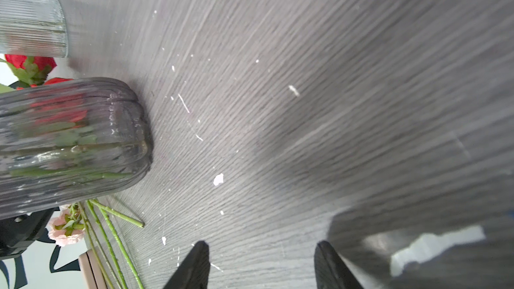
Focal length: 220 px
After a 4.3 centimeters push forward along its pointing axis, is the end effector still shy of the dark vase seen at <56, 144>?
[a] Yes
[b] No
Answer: [a]
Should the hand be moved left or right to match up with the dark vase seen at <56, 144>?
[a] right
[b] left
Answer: [b]
